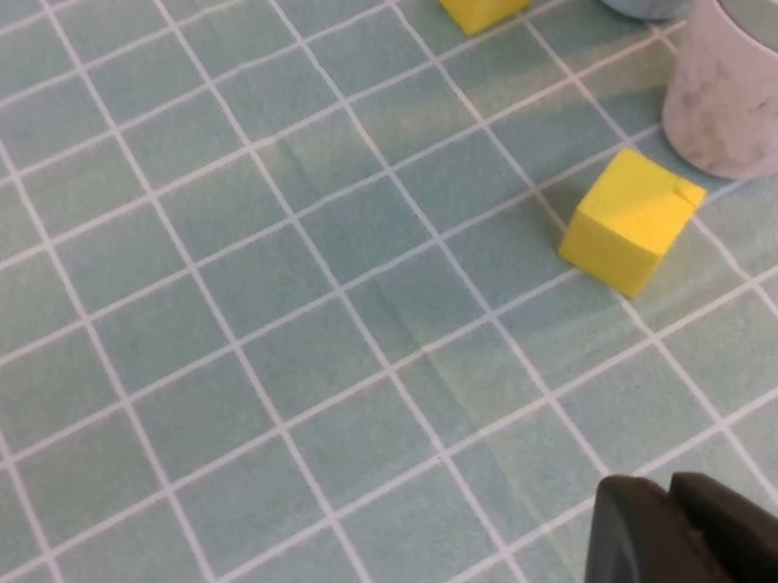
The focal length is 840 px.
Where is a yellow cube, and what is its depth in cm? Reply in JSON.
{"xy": [628, 221], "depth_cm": 31.3}
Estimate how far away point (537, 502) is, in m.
0.306
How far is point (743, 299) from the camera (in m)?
0.337
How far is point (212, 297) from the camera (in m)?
0.345
